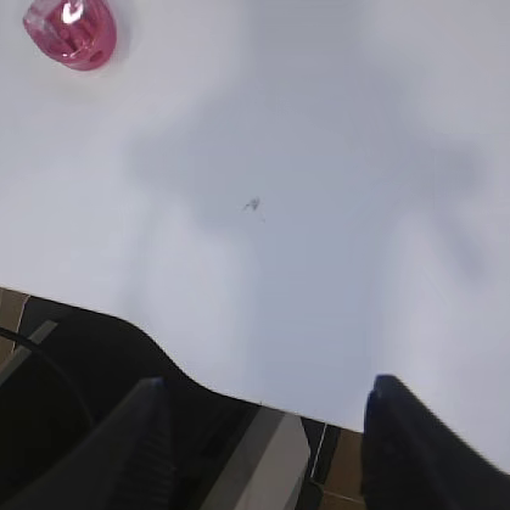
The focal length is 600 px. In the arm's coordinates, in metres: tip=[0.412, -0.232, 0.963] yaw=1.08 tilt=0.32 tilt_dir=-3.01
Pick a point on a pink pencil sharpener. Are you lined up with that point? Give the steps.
Pink pencil sharpener: pixel (74, 31)
Going straight down, the gripper lands at: (323, 261)
Offset right in the image ~ -0.117 m
Offset up in the image ~ 0.109 m
Image right, in the arm's axes = (cos(yaw), sin(yaw)) = (cos(1.08), sin(1.08)) = (0.471, 0.882)
Image up, in the arm's axes = (-sin(yaw), cos(yaw)) = (-0.882, 0.471)
Move = offset right * image right + offset up * image up = -0.117 * (0.471, 0.882) + 0.109 * (-0.882, 0.471) = (-0.151, -0.052) m
New position = tip + move = (0.412, -0.232) + (-0.151, -0.052) = (0.261, -0.284) m
Length of the move = sqrt((-0.151)**2 + (-0.052)**2) = 0.160 m
Lined up (within 0.02 m)? 0.160 >= 0.02, so no
